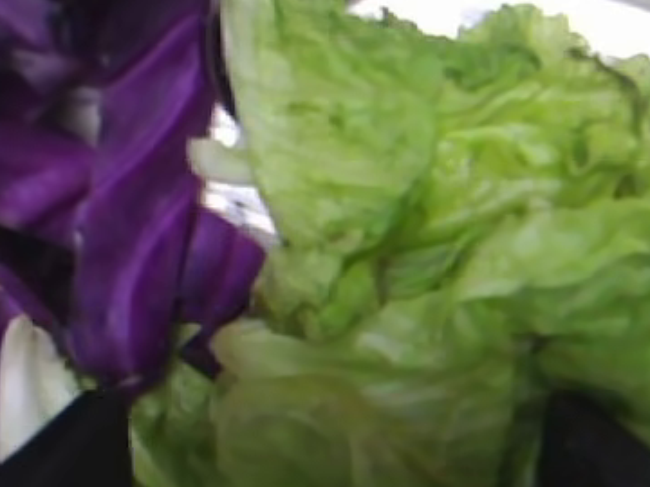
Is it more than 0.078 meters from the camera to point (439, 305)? yes
